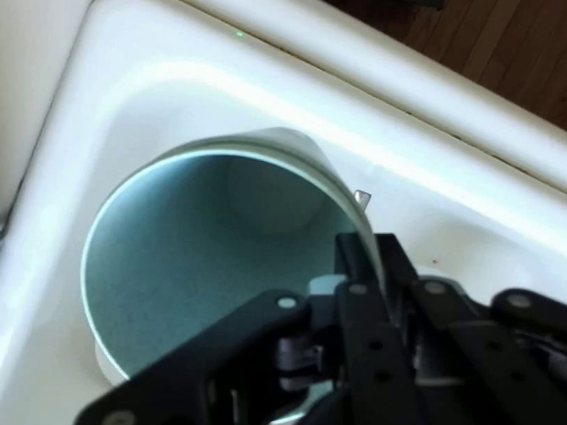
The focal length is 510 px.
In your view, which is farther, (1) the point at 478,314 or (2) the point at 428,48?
(2) the point at 428,48

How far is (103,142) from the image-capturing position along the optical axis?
1.281 ft

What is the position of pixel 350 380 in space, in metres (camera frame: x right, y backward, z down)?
(0.012, -0.089, 0.029)

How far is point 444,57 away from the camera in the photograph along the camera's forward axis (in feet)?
4.39

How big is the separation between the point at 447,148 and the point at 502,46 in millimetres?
1116

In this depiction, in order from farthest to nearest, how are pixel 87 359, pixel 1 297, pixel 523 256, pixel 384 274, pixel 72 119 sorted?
pixel 523 256 > pixel 87 359 > pixel 1 297 > pixel 72 119 > pixel 384 274

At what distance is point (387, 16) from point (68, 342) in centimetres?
109.9

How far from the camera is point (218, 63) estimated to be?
37.2 cm

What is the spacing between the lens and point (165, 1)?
1.183 ft

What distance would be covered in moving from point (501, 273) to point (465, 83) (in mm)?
323

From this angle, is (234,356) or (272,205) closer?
(234,356)

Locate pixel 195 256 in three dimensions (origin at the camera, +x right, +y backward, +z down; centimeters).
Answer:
(-3.9, -22.3, 1.9)

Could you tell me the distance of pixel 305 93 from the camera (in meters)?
0.38

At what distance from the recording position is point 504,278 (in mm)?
648

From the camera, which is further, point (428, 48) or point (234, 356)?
point (428, 48)

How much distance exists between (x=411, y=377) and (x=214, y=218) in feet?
0.56

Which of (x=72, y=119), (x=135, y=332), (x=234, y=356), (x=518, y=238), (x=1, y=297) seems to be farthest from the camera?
(x=518, y=238)

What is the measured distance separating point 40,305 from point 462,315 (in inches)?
15.58

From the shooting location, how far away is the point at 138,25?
0.36m

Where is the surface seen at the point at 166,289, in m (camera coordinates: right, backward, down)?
(-0.046, -0.199, 0.030)

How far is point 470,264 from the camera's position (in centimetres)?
64.6

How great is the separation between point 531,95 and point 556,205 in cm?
110.7

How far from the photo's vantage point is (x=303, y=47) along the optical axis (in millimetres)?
383
